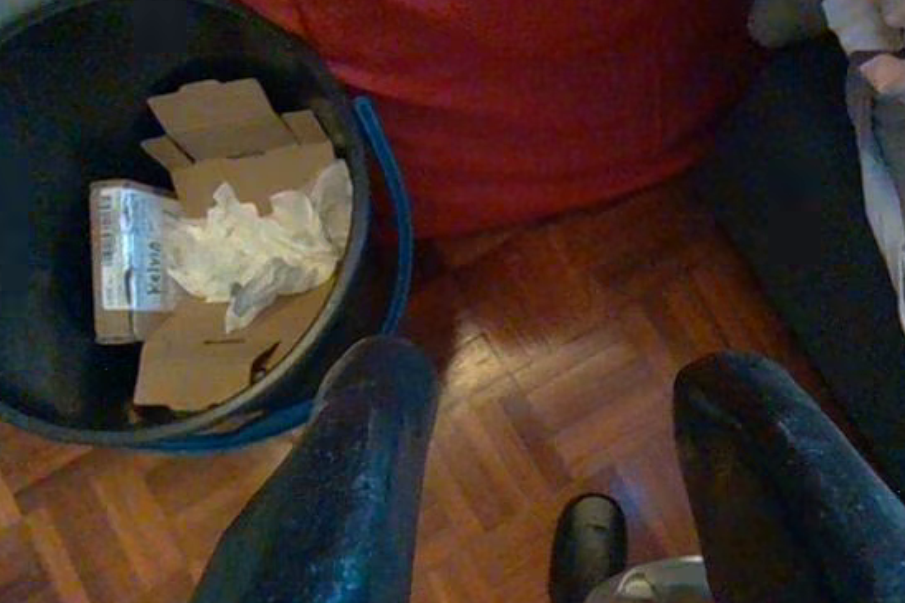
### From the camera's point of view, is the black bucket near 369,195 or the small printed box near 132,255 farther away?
The small printed box.

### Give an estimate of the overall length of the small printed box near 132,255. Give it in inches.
Roughly 5.1 inches.

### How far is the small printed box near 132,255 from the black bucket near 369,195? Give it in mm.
Roughly 248 millimetres.

